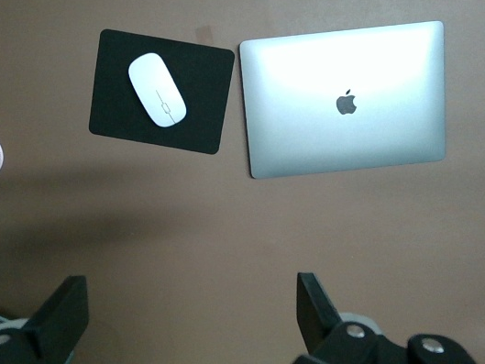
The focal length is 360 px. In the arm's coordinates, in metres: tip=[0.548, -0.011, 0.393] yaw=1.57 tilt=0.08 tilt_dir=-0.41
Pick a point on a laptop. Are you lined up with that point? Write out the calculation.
Laptop: at (343, 100)
Spot straight below the gripper: (217, 147)
Offset right in the image ≈ 0.193 m
Offset up in the image ≈ 0.070 m
Image right, in the arm's axes = (cos(yaw), sin(yaw)) = (cos(1.57), sin(1.57)) = (0.001, 1.000)
Image up, in the arm's axes = (-sin(yaw), cos(yaw)) = (-1.000, 0.001)
Move = offset right × image right + offset up × image up = 0.193 × (0.001, 1.000) + 0.070 × (-1.000, 0.001) = (-0.070, 0.193) m
Target = tip + move = (0.548, -0.011) + (-0.070, 0.193) = (0.478, 0.182) m
Distance to move = √((-0.070)² + 0.193²) = 0.205 m
Lined up (within 0.02 m)? 0.205 ≥ 0.02, so no
